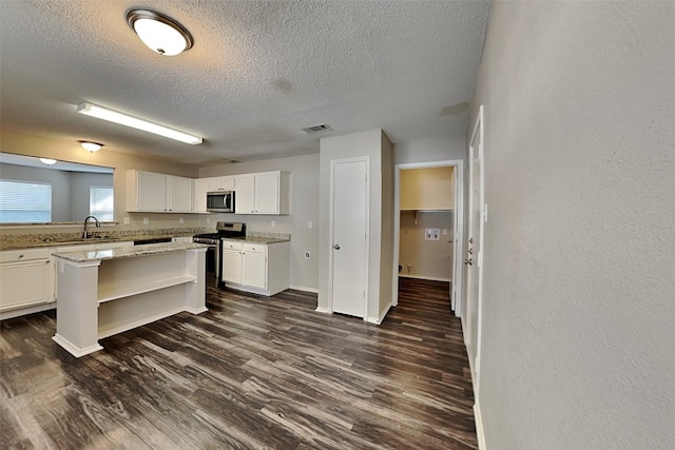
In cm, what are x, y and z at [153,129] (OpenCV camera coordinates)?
(-219, -114, 294)

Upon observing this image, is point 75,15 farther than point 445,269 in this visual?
No

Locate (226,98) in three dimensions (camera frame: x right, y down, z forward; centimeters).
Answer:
(-104, -118, 231)

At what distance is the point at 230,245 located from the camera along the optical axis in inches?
170

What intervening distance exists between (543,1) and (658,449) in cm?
96

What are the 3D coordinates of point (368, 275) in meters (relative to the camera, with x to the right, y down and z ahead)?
(0.39, 0.63, 3.09)

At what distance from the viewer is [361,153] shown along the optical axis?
10.2 ft

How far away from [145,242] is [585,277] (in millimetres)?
5301

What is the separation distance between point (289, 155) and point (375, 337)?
10.6ft

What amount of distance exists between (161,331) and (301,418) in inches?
80.5

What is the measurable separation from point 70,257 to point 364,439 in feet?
9.71

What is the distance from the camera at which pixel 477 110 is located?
192 centimetres

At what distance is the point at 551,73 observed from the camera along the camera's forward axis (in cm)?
62

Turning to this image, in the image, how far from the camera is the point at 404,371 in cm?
209

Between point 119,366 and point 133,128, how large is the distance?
2.64 metres

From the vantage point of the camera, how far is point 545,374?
604 mm

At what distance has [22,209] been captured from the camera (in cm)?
477

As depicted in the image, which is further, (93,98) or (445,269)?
(445,269)

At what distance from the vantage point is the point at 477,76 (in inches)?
74.1

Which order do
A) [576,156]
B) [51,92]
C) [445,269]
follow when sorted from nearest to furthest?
[576,156], [51,92], [445,269]

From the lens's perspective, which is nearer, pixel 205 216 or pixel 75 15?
pixel 75 15

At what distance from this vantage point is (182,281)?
3.11m

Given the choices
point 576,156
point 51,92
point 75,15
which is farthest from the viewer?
point 51,92
